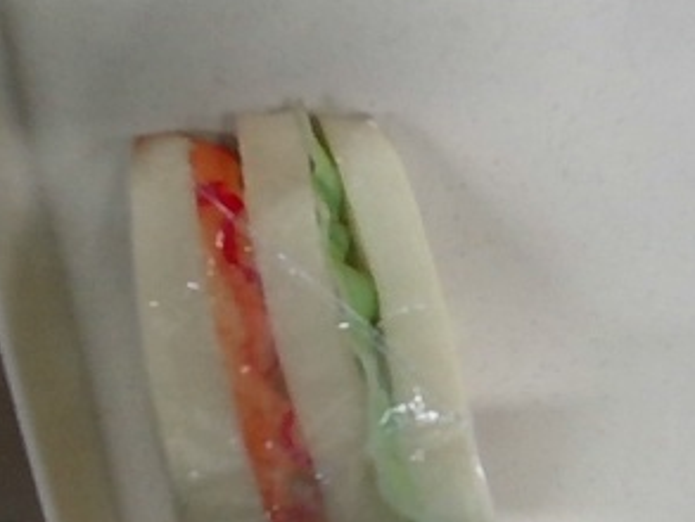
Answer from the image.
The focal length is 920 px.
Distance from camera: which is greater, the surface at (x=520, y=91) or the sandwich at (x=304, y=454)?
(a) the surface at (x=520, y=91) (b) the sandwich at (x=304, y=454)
(a) the surface at (x=520, y=91)
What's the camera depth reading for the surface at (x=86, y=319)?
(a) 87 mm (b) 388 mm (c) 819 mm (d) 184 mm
(d) 184 mm
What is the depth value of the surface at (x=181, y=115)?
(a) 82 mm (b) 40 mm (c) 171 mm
(c) 171 mm
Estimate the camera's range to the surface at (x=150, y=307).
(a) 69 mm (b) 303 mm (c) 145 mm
(c) 145 mm
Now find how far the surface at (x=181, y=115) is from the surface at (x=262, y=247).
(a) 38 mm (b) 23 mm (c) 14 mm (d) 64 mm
(a) 38 mm
